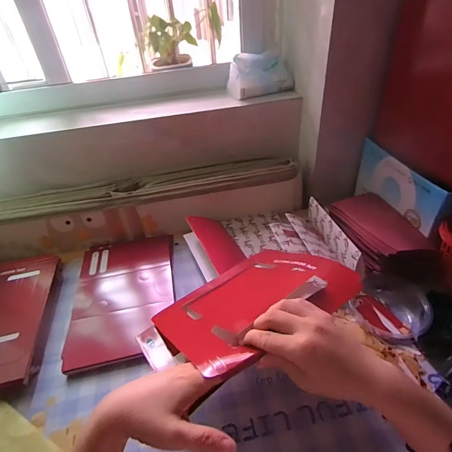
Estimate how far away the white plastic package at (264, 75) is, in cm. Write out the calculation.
Endpoints: (227, 82), (293, 82)
Physical size ≈ 14.8 cm
Size in the image = 293 - 227 = 66 px
Focal length ≈ 310 px
Distance from the camera = focal length * physical size / size in the image = 310 * 14.8 / 66 = 69.5 cm
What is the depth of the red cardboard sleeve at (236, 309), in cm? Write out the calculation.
Endpoints: (174, 352), (327, 258)
Physical size ≈ 23.8 cm
Size in the image = sqrt((327 - 174)^2 + (352 - 258)^2) = 180 px
Distance from the camera = focal length * physical size / size in the image = 310 * 23.8 / 180 = 41.0 cm
